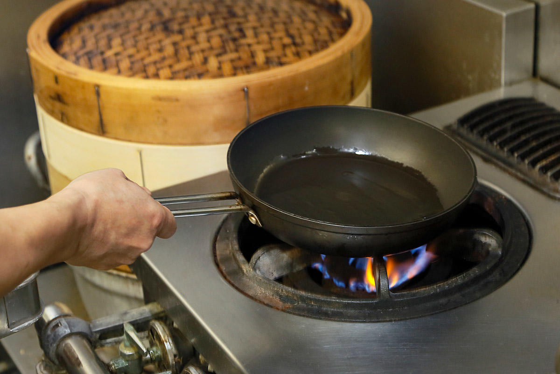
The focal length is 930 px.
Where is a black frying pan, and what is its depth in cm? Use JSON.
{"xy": [344, 197], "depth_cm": 102.7}
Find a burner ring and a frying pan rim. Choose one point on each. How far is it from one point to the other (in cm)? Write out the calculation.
Burner ring: pixel (384, 296), depth ≈ 93.7 cm
Frying pan rim: pixel (356, 226), depth ≈ 89.1 cm
Gap in the image plane ≈ 7.8 cm
Depth gap = 93.7 - 89.1 = 4.6 cm
Total distance = √(gap in the image plane² + depth gap²) = √(7.8² + 4.6²) = 9.1 cm
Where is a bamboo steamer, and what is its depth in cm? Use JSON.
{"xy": [129, 156], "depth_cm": 117.5}
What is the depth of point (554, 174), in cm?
110.4
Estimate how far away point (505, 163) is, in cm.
114.6
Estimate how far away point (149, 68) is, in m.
1.17
